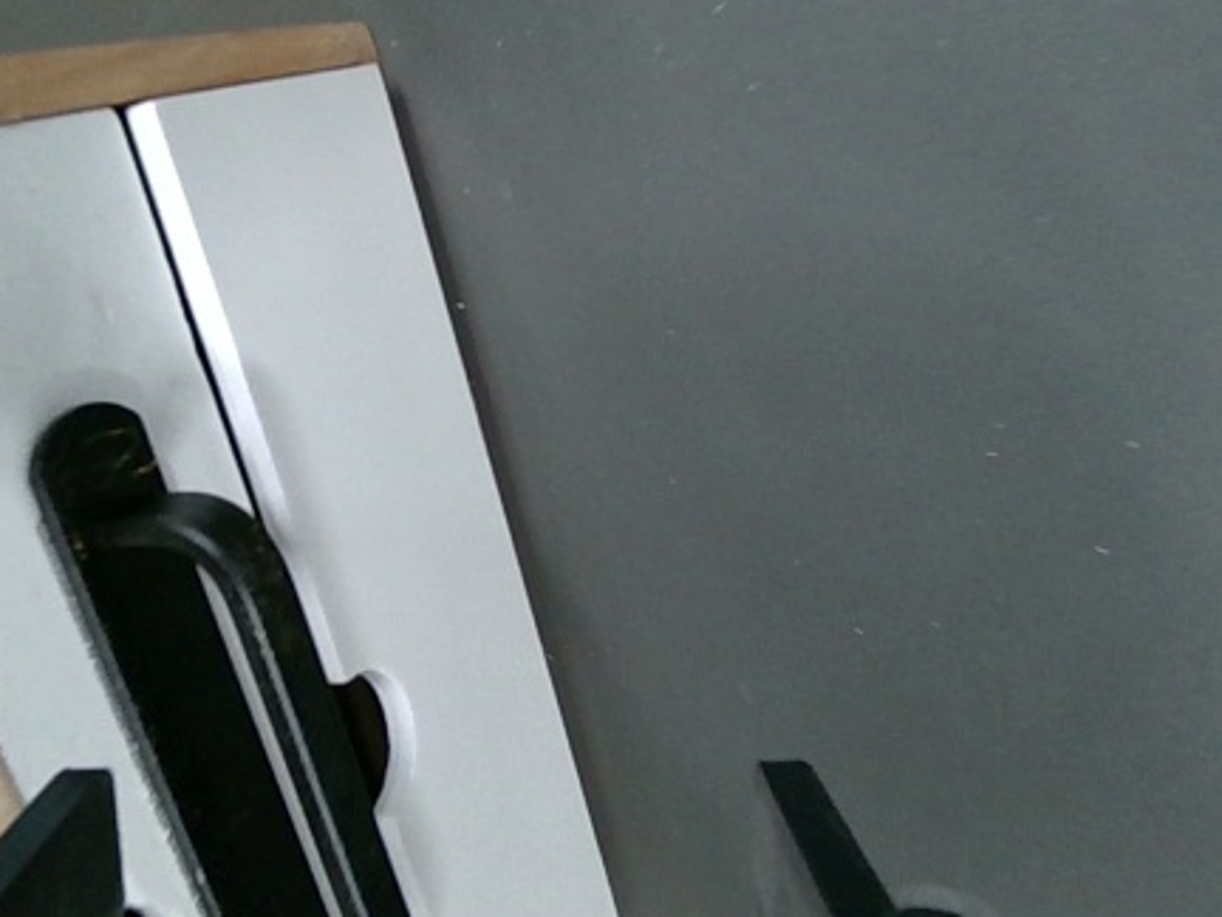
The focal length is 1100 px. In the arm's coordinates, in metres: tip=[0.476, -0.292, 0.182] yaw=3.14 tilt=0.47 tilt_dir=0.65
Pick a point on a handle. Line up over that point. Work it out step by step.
Handle: at (202, 691)
Spot straight below the gripper: (710, 413)
Offset right in the picture ~ -0.067 m
Offset up in the picture ~ -0.011 m
Picture right, in the arm's axes = (cos(yaw), sin(yaw)) = (cos(3.14), sin(3.14)) = (-1.000, 0.002)
Picture up, in the arm's axes = (-sin(yaw), cos(yaw)) = (-0.002, -1.000)
Move = offset right * picture right + offset up * picture up = -0.067 * (-1.000, 0.002) + (-0.011) * (-0.002, -1.000) = (0.067, 0.011) m
New position = tip + move = (0.476, -0.292) + (0.067, 0.011) = (0.543, -0.281) m
Length of the move = sqrt(0.067**2 + 0.011**2) = 0.068 m
Lined up already (within 0.02 m)? 0.068 >= 0.02, so no
